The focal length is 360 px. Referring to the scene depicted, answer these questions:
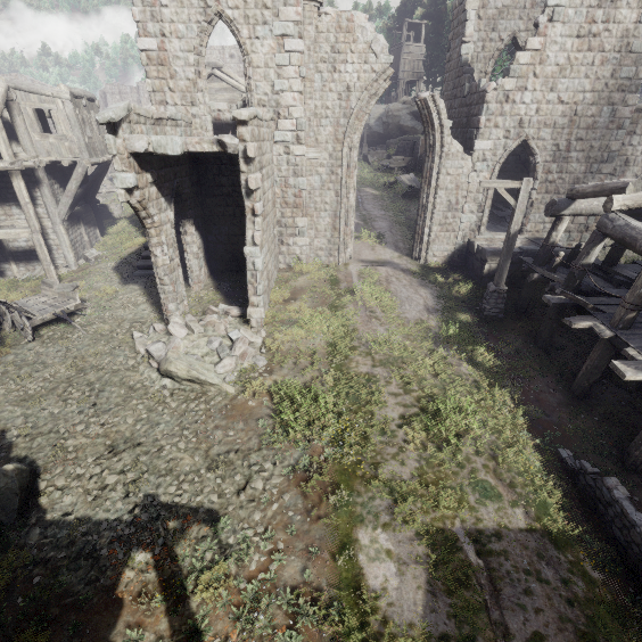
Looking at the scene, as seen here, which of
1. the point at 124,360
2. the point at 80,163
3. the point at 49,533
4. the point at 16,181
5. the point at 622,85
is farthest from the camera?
the point at 80,163

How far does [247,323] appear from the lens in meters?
13.3

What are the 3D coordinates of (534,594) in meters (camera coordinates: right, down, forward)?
(3.60, 4.63, 5.98)

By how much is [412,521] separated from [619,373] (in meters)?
5.37

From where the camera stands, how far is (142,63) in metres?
14.0

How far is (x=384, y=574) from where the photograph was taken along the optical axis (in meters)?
6.23

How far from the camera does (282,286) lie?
1561cm

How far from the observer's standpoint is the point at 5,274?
18872 millimetres

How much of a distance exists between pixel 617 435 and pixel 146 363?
43.3ft

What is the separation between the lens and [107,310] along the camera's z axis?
1485cm

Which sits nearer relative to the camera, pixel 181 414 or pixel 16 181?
pixel 181 414

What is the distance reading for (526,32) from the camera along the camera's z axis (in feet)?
60.6

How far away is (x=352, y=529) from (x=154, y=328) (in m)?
9.42

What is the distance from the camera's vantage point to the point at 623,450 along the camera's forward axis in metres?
8.70

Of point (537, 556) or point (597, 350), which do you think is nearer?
point (537, 556)

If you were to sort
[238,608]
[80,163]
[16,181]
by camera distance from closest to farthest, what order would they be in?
[238,608]
[16,181]
[80,163]

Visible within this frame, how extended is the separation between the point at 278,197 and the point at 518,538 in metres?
14.4

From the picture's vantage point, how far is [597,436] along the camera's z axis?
29.2ft

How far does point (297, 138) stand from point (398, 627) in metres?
15.6

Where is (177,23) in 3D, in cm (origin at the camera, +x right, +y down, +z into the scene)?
(-516, -1061, 1348)

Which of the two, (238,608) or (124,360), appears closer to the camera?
(238,608)

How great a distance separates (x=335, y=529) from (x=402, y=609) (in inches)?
67.7

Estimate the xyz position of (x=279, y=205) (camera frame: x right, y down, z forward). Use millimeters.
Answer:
(-1829, -5018, 16175)
